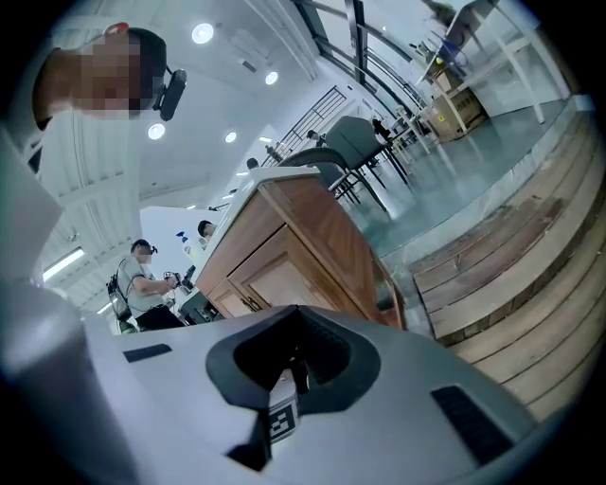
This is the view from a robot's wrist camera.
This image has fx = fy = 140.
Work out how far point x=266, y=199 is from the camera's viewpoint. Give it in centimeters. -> 22.6 cm.
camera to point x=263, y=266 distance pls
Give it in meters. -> I'd say 0.298 m.
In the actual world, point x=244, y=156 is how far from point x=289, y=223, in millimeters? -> They're about 7393 mm apart.
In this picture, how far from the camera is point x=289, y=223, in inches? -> I'd say 9.1 in.
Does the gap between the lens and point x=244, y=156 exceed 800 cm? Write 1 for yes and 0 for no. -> 0
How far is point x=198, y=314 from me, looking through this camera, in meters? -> Looks like 0.980 m.
